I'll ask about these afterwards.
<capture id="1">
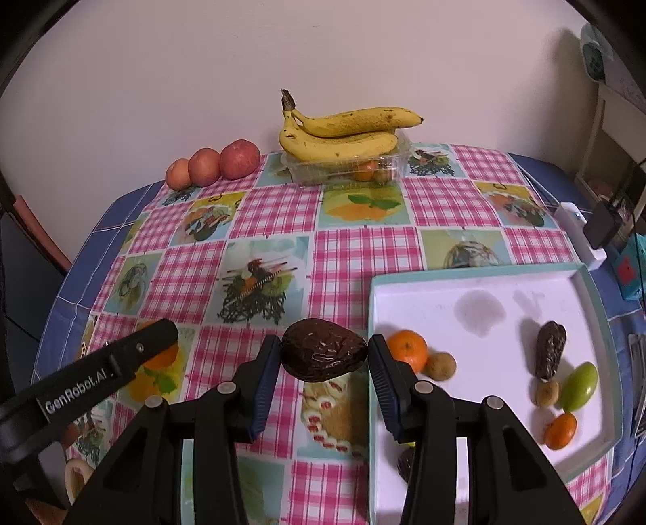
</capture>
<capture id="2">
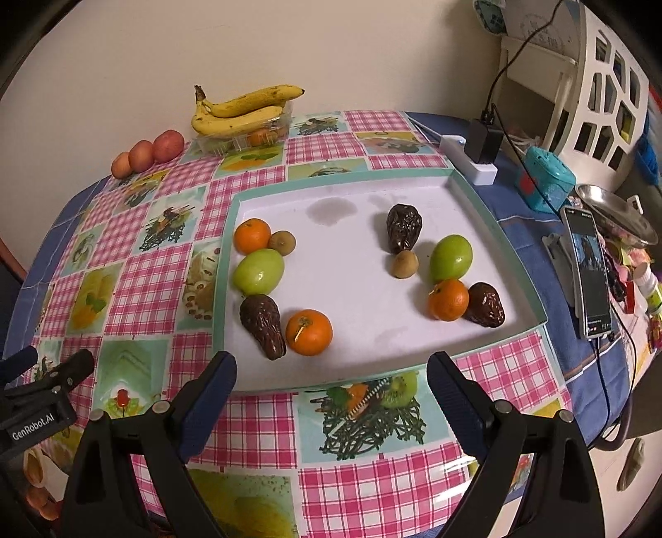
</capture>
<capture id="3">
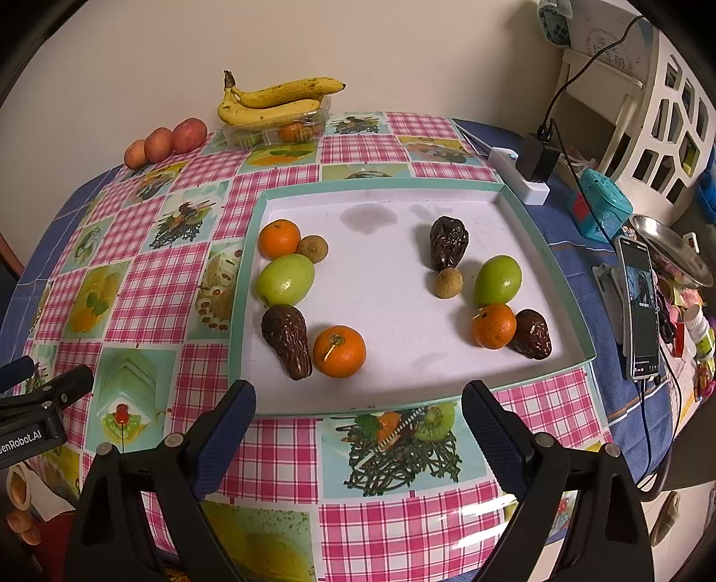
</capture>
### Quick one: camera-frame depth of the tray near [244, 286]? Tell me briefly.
It's roughly 8.2 inches from the lens.

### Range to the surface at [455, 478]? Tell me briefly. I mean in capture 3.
The surface at [455, 478] sits about 5.9 inches away.

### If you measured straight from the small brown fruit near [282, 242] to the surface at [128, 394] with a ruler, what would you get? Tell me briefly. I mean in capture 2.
The distance is about 8.9 inches.

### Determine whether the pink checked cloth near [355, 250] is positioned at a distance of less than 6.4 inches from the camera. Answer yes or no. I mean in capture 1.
No

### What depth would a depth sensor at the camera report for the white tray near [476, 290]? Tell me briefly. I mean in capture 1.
Roughly 8.6 inches from the viewpoint.

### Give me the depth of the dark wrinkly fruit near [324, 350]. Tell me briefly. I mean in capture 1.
It's about 4.5 inches away.

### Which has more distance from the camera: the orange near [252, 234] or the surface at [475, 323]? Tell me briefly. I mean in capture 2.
The orange near [252, 234], I'd say.

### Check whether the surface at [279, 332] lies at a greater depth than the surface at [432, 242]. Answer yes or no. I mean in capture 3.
No

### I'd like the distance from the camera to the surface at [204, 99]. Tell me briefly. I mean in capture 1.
Maybe 14.2 inches.

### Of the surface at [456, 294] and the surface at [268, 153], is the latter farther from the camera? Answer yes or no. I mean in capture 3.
Yes

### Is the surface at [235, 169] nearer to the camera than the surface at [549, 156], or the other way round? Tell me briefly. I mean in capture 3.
Pretty sure it's the surface at [549, 156].

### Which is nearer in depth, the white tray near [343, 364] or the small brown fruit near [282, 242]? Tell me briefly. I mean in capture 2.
The white tray is the nearer one.

